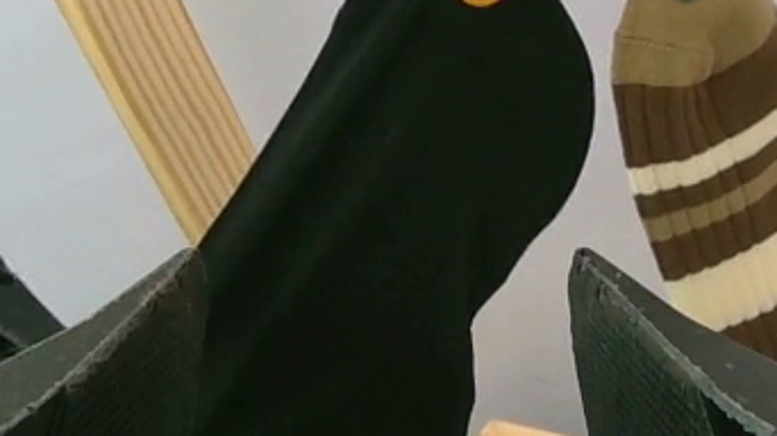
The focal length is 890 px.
Along the camera's left-right direction, which way would the brown striped sock seen at [709, 112] have to move to get farther from the black sock seen at [428, 146]: right or left?
[A] left
[B] right
B
In a pixel editor, which arrow, right or left, would you hold to drag a marker placed on the brown striped sock seen at [709, 112] over to the black sock seen at [428, 146]?
[A] right
[B] left
B
If someone denied that the black sock seen at [428, 146] is farther from the camera than the brown striped sock seen at [709, 112], would they be wrong or right?
[A] wrong
[B] right
B
